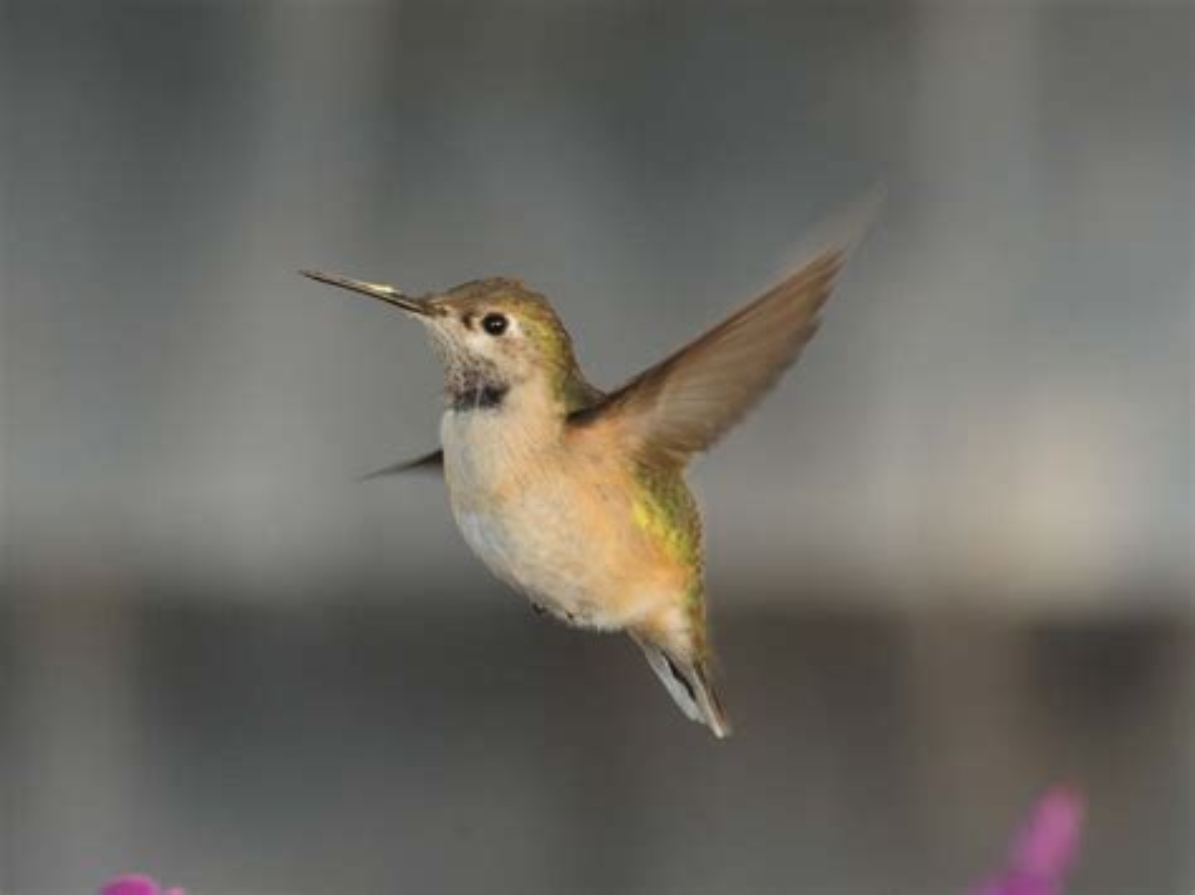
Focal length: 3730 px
From the lens, the hummingbird is about 0.485 m away.
Going straight from the hummingbird at (596, 457) to the point at (530, 482) covers 0.017 m.
The distance from the camera to the point at (596, 492) comes out to 0.483 m.
The point at (596, 492) and the point at (472, 331) sit about 0.035 m from each other.
